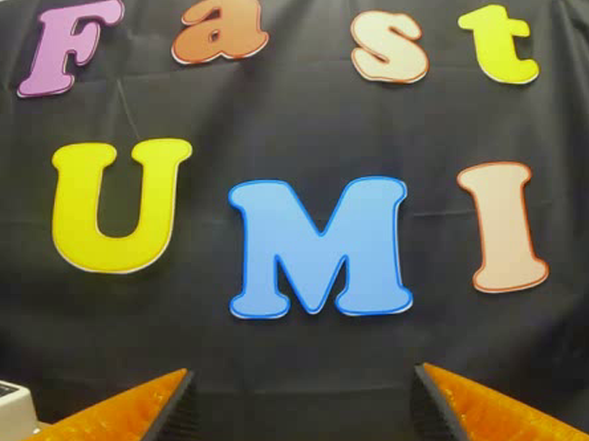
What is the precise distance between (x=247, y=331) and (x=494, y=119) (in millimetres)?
734

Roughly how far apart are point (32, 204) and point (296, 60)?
708 millimetres

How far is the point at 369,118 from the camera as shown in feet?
2.848

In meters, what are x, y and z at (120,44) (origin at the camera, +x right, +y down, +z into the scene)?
(-0.442, -0.496, 0.922)

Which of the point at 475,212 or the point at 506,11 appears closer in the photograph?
the point at 475,212

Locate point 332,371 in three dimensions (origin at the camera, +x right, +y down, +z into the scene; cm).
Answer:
(7.2, 33.2, 77.6)

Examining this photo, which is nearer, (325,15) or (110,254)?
(110,254)

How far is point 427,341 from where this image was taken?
0.775m

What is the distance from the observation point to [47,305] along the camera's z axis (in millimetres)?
795

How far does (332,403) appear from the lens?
76.3cm

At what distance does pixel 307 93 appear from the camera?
2.898 feet

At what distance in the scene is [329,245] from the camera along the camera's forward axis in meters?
0.819

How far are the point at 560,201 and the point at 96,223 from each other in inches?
39.38

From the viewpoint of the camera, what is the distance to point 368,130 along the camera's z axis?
33.96 inches

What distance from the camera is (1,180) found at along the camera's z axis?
2.749 ft

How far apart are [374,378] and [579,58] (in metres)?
0.987

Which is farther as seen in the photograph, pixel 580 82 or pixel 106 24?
pixel 106 24

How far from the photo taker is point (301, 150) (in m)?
0.858

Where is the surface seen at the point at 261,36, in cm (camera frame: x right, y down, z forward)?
(-7.7, -48.8, 91.0)

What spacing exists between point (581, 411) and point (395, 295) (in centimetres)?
54.6

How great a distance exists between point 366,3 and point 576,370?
1107 mm
